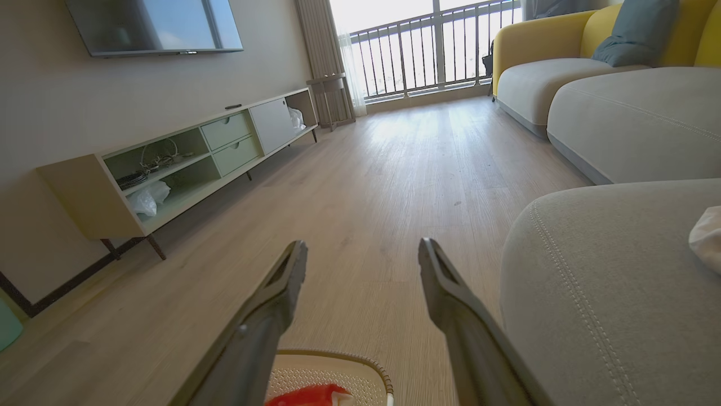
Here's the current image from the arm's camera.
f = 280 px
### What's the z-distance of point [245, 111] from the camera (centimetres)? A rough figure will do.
178 centimeters

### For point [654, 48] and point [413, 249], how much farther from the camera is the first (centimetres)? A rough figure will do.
23 centimeters

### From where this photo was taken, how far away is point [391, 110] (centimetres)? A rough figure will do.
347 centimeters

